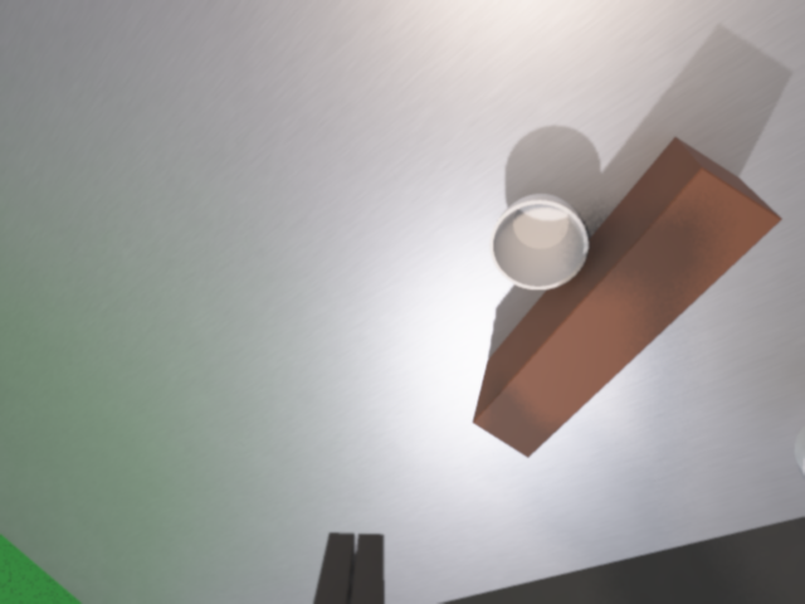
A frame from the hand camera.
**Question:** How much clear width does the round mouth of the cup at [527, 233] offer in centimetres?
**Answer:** 5.3

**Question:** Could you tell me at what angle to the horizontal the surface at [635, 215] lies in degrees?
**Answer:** 90

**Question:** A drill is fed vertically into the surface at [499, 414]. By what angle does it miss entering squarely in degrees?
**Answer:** 0

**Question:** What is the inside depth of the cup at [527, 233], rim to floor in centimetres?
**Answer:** 4.2

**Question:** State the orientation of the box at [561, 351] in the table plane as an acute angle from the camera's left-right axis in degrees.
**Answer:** 61

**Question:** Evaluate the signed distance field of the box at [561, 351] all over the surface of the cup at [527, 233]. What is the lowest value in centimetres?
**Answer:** 0.4

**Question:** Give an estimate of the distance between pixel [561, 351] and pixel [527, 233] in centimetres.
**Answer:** 9.0

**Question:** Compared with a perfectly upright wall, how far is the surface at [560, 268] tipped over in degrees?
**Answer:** 9

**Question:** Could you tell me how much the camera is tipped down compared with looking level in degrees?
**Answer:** 58

